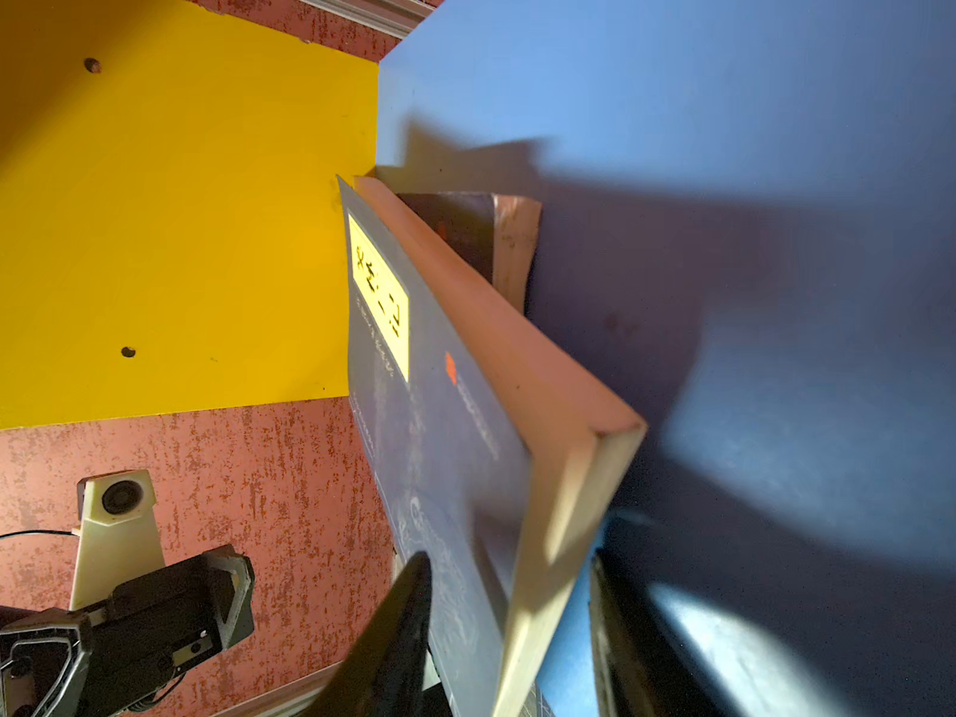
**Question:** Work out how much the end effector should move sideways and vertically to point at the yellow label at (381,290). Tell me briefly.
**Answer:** Slide 1.7 inches left and 1.6 inches up.

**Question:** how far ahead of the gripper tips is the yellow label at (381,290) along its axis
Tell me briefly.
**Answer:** 3.0 inches or so.

